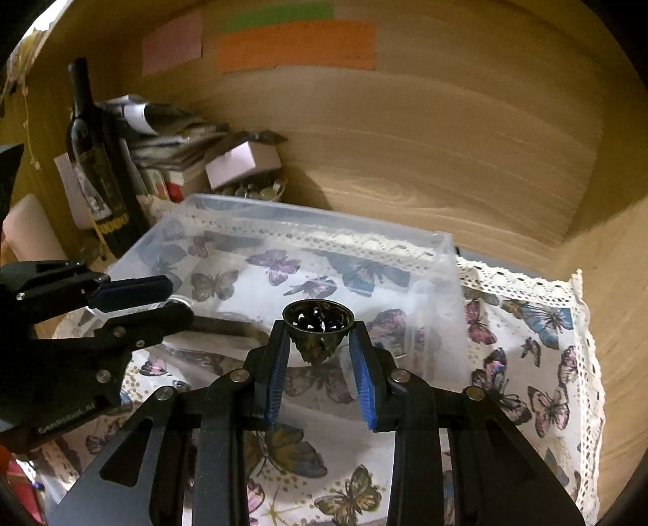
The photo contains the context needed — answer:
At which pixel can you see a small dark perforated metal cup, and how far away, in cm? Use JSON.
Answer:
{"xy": [318, 322], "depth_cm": 12.3}

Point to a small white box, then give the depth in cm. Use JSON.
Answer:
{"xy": [243, 162], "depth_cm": 25.0}

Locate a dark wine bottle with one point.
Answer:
(95,162)

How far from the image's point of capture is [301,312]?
0.409ft

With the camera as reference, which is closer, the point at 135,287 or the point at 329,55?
the point at 135,287

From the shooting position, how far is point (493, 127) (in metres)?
0.190

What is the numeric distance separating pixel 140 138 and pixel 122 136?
25 mm

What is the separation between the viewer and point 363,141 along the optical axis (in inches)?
10.26

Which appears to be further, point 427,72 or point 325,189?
point 325,189

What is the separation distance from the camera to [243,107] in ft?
0.879

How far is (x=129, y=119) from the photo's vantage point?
0.187 metres

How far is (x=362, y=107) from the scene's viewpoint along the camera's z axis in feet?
0.767

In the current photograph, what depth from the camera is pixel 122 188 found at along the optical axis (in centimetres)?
22.4

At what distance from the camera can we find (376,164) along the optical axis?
27.5 centimetres

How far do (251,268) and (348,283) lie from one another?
9.8cm

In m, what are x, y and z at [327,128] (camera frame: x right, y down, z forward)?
(0.010, -0.165, 0.262)

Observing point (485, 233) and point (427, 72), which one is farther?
point (485, 233)

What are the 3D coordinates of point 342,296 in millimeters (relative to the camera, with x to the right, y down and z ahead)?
(22, 25, 227)

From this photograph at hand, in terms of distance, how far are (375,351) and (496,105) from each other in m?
0.279
